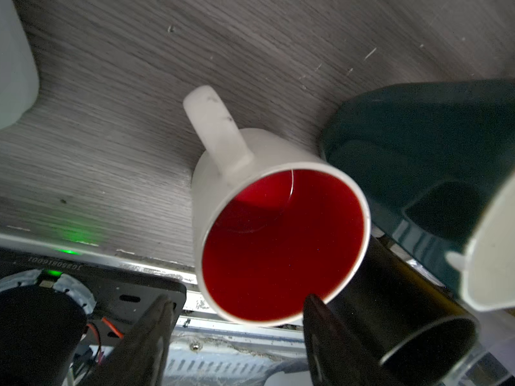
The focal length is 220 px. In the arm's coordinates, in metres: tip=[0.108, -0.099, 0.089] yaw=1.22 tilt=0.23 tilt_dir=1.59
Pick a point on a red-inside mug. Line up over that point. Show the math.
Red-inside mug: pixel (283, 247)
Where the gripper would land: (210, 211)
Error right in the image ≈ 0.047 m
Error up in the image ≈ -0.014 m
Image right, in the arm's axes = (cos(yaw), sin(yaw)) = (cos(1.22), sin(1.22)) = (0.344, 0.939)
Image up, in the arm's axes = (-sin(yaw), cos(yaw)) = (-0.939, 0.344)
Move = error right · image right + error up · image up = 0.047 · (0.344, 0.939) + (-0.014) · (-0.939, 0.344) = (0.029, 0.039) m
Target = tip + move = (0.108, -0.099) + (0.029, 0.039) = (0.137, -0.060) m
Length of the move = √(0.029² + 0.039²) = 0.049 m
Lined up before moving (within 0.02 m)? 0.049 ≥ 0.02, so no
